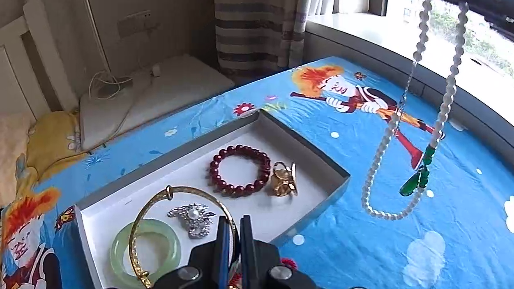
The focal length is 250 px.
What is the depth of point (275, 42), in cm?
80.1
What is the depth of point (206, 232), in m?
0.262
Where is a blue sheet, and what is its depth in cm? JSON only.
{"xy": [437, 267], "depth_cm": 19.9}
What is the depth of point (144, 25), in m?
0.899
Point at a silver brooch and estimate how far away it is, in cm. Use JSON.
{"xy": [195, 215], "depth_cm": 27.0}
